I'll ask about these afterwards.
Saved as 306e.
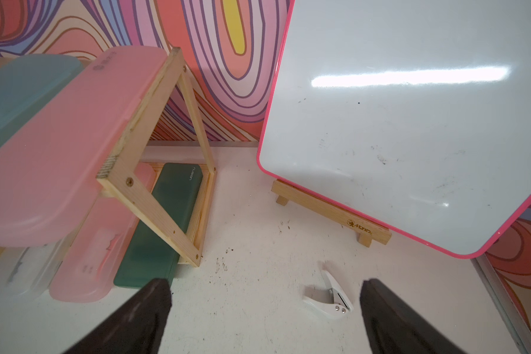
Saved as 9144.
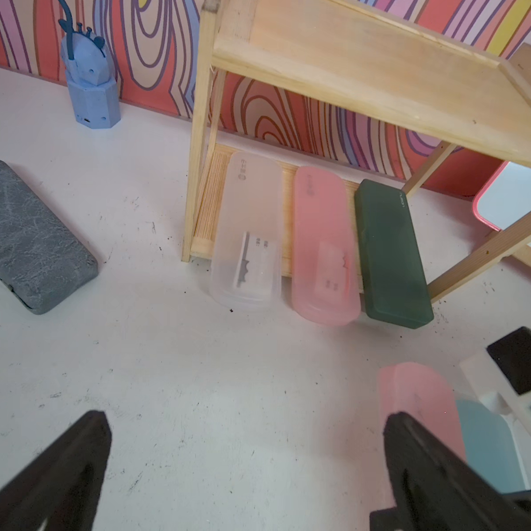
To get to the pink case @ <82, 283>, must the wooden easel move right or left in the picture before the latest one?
left
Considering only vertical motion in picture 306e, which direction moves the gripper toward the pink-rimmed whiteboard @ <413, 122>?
up
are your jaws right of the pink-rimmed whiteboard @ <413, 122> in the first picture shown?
no
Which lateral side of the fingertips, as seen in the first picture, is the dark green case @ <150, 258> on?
left
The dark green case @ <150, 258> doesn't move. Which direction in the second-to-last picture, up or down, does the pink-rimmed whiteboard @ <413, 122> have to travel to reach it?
down
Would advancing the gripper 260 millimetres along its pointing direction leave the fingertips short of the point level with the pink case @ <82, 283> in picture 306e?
no
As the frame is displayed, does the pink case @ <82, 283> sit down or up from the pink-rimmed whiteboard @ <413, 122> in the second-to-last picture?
down
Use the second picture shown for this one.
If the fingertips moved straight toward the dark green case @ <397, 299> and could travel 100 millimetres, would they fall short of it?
yes
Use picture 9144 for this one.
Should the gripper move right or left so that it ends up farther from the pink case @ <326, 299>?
left
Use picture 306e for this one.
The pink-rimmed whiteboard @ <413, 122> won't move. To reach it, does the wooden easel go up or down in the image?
up
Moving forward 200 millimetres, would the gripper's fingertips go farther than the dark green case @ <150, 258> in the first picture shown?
yes
